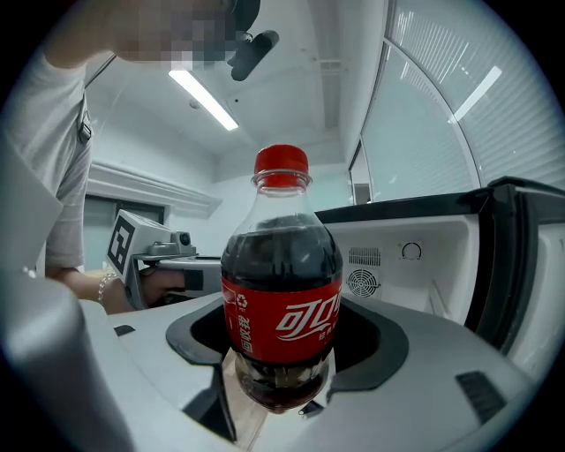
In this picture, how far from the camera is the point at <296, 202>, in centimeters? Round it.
8 cm
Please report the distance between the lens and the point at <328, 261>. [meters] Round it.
0.07 m
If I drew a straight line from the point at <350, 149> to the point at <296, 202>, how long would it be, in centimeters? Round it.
231 cm
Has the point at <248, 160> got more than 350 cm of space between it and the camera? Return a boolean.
False
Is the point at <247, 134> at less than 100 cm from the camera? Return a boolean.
False
